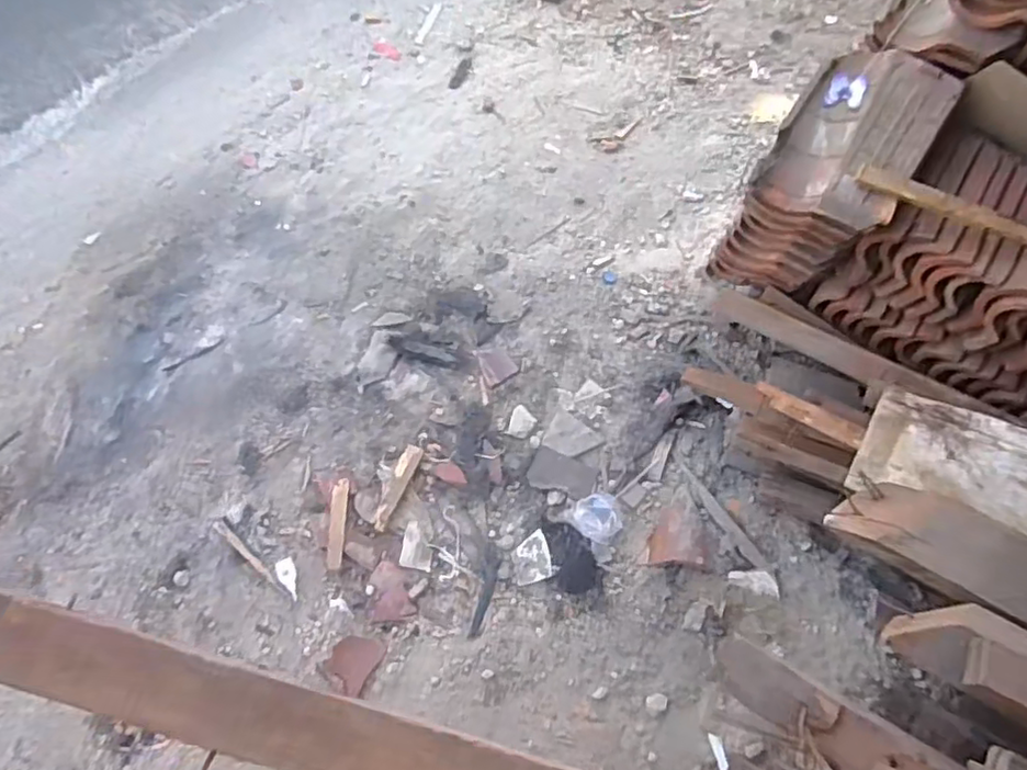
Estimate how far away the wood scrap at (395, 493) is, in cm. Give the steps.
Endpoints: (416, 445), (374, 529)
Real size ≈ 19.8 cm
Size in pixels = √((416 − 374)² + (529 − 445)²) = 94 px
Focal length ≈ 690 px
Depth = focal length × real size ÷ size in pixels = 690 × 19.8 ÷ 94 = 145.3 cm
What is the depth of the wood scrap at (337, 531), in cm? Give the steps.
Endpoints: (341, 478), (332, 571)
Real size ≈ 19.4 cm
Size in pixels = √((341 − 332)² + (571 − 478)²) = 93 px
Depth = focal length × real size ÷ size in pixels = 690 × 19.4 ÷ 93 = 143.9 cm
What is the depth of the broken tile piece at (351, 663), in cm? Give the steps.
Endpoints: (376, 638), (342, 693)
Real size ≈ 12.6 cm
Size in pixels = √((376 − 342)² + (693 − 638)²) = 65 px
Depth = focal length × real size ÷ size in pixels = 690 × 12.6 ÷ 65 = 133.8 cm
